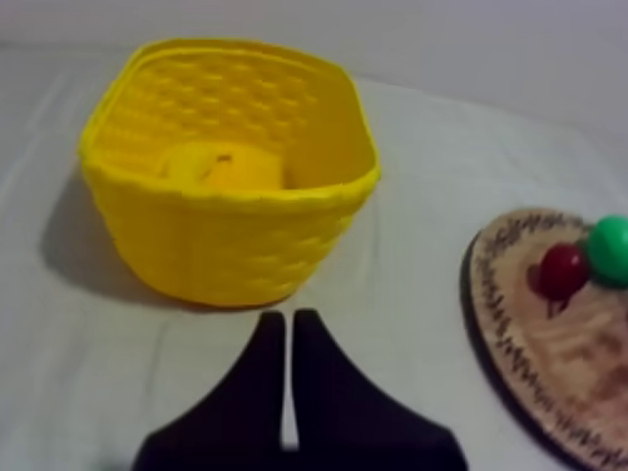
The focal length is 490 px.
The z-distance from the camera to the surface at (x=83, y=38) is 25 inches.
The depth of the banana near (x=222, y=167) is 18 inches.
From the yellow basket near (x=237, y=239) to the surface at (x=402, y=147) it is 14 inches.
Between the surface at (x=468, y=264) and the yellow basket near (x=237, y=239), the greater distance from the camera belongs to the surface at (x=468, y=264).
Relative to the camera, the surface at (x=402, y=147) sits at a depth of 23 inches.
Relative to the camera, the surface at (x=389, y=30) sits at a depth of 26 inches.
The scene depth at the surface at (x=423, y=346) is 14 inches.
